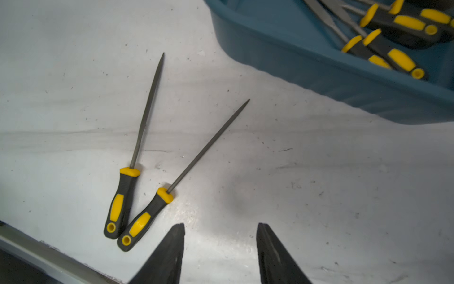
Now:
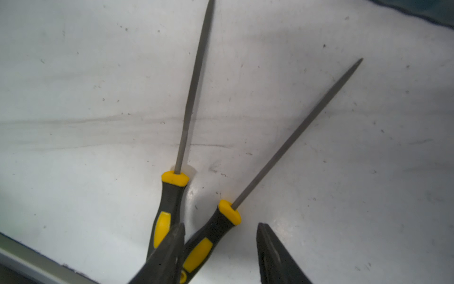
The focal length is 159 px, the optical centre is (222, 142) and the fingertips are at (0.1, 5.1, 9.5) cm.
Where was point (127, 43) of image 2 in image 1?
[106, 83]
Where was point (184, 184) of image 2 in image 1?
[136, 175]
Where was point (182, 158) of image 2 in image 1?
[135, 158]
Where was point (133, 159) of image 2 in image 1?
[103, 159]
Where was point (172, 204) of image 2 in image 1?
[125, 188]
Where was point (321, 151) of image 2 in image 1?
[227, 155]
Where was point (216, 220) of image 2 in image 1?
[156, 201]
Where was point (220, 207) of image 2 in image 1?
[159, 192]
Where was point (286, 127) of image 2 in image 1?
[205, 139]
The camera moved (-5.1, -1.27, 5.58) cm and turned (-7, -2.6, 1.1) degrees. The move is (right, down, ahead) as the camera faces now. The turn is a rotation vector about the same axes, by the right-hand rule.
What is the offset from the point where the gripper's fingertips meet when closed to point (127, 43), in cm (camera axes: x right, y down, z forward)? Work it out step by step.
Match in image 1: (106, 83)
Lens distortion: small
Without the rotation = (106, 83) rotated by (7, 2.6, -1.1) degrees = (110, 64)
Disparity in y = 64 - 43 = 21 px
Pixels from centre = 64 - 142 = -78 px
Depth = (focal length * move down - pixels from centre * move ahead) / disparity = (159 * (-1.27) - (-78) * 5.58) / 21 = (-201.93 - (-435.24)) / 21 = 233.31 / 21 = 11.1 cm
Right of the camera: about -6.6 cm
Down from the camera: about -6.4 cm
From the fingertips = (right, down, depth) - fingertips = (-6.6, -6.4, 11.1) - (0.1, 5.1, 9.5) = (-6.7, -11.5, 1.6) cm
Would the fingertips close on that exact spot? no
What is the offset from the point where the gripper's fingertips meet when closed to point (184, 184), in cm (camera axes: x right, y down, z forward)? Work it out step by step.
Match in image 1: (136, 175)
Lens distortion: small
Without the rotation = (136, 175) rotated by (7, 2.6, -1.1) degrees = (147, 156)
Disparity in x = 147 - 184 = -37 px
Pixels from centre = 147 - 222 = -75 px
Depth = (focal length * move right - pixels from centre * move ahead) / disparity = (159 * (-5.1) - (-75) * 5.58) / (-37) = (-810.9 - (-418.5)) / (-37) = -392.4 / (-37) = 10.6 cm
Right of the camera: about -2.5 cm
Down from the camera: about 2.6 cm
From the fingertips = (right, down, depth) - fingertips = (-2.5, 2.6, 10.6) - (0.1, 5.1, 9.5) = (-2.6, -2.5, 1.1) cm
Would the fingertips close on that exact spot? no
